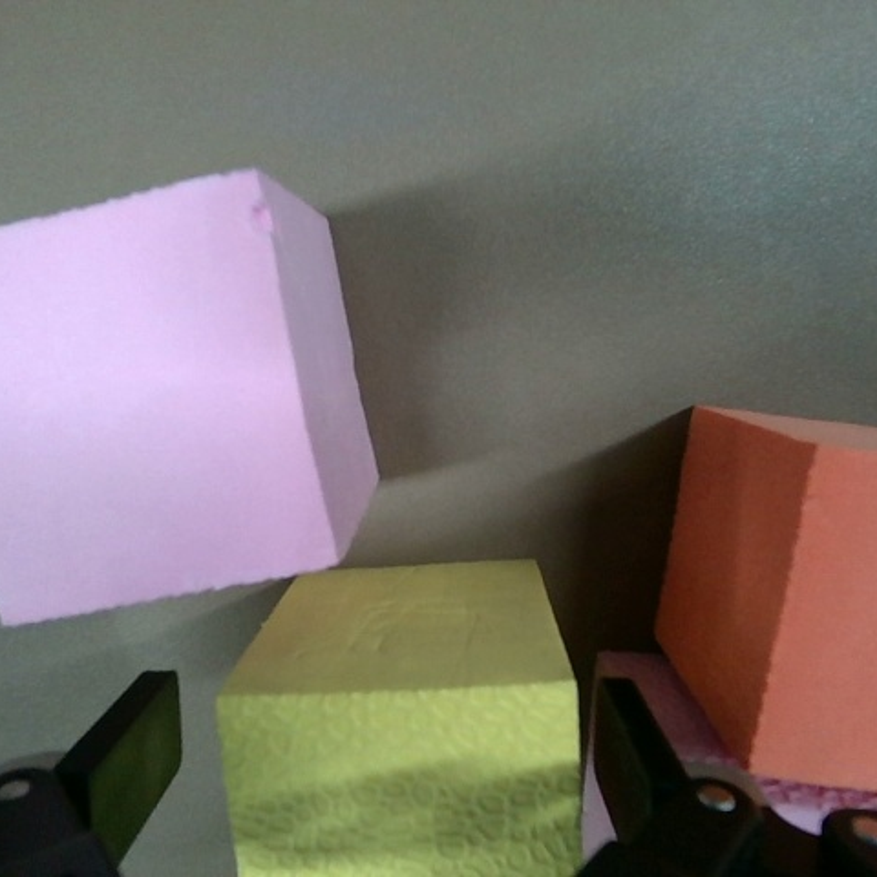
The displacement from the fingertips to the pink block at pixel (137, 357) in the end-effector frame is 0.036m left, 0.081m up and 0.047m back.
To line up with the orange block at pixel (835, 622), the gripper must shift right.
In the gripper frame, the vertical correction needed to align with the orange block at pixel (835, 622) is 0.037m up.
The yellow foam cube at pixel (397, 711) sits 0.052m from the gripper's fingertips.
